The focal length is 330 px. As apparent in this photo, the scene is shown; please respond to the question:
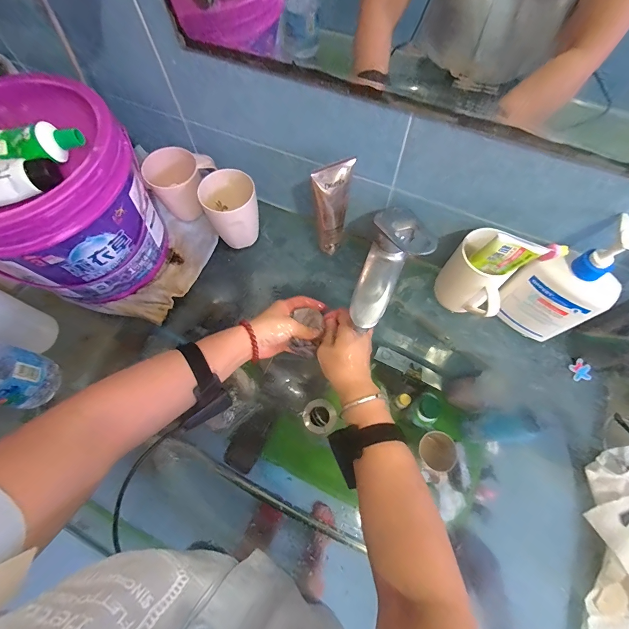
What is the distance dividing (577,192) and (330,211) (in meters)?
0.274

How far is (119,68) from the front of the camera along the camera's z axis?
0.504m

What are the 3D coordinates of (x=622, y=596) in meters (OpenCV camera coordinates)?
(0.344, 0.315, 0.367)

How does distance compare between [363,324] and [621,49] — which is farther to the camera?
[621,49]

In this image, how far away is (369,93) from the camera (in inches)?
13.17

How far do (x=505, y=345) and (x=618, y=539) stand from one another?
0.246 m

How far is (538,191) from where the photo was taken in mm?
351

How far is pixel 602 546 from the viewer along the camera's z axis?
374 millimetres

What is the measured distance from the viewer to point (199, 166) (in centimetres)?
48.9

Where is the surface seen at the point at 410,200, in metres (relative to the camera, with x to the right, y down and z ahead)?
(0.129, -0.155, 0.444)

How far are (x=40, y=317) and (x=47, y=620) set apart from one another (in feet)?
1.193

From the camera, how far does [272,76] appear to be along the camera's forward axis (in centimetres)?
37.2

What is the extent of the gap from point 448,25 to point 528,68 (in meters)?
0.176

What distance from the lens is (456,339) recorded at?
497mm

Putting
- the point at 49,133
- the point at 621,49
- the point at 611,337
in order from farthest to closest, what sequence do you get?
the point at 621,49
the point at 611,337
the point at 49,133

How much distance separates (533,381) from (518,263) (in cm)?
22.5

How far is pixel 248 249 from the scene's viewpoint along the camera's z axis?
54.2cm

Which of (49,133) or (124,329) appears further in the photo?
(124,329)

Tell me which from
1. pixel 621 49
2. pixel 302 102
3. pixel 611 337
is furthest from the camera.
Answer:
pixel 621 49

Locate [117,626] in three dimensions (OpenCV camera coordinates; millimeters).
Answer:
(-116, 184, 194)

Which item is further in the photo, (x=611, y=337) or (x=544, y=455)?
(x=544, y=455)

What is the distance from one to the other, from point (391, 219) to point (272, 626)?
1.350ft

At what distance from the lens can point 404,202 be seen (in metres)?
0.449
